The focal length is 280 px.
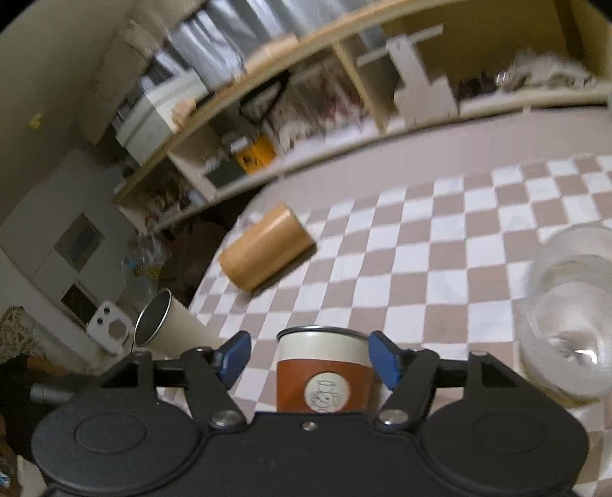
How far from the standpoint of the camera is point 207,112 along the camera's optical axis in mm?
714

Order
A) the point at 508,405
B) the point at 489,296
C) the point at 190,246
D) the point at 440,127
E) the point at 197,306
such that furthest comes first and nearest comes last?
1. the point at 190,246
2. the point at 440,127
3. the point at 197,306
4. the point at 489,296
5. the point at 508,405

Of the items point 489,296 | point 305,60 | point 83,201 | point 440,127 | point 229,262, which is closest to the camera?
point 489,296

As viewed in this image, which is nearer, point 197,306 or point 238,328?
point 238,328

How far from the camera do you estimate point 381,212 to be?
0.373 m

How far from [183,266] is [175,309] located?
65.5cm

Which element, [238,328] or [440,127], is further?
[440,127]

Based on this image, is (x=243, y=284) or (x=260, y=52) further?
(x=260, y=52)

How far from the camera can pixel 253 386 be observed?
0.302 meters

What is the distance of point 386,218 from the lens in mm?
360

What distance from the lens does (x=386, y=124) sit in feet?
2.071

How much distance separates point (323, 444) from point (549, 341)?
0.093 m

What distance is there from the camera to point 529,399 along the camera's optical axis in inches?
2.01

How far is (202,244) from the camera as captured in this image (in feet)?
3.183

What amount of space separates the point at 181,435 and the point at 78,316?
1876 millimetres

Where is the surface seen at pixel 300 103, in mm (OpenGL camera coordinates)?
(-34, 482, -751)

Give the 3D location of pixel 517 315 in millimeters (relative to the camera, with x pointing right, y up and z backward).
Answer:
(174, -42, -193)

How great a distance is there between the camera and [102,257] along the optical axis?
1.866 m

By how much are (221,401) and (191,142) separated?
112.7 cm

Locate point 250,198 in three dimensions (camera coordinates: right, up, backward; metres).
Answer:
(-0.231, 0.251, -1.040)

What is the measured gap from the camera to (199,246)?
96.6 cm

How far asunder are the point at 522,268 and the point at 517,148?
307 millimetres

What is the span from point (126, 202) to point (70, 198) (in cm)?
99.2
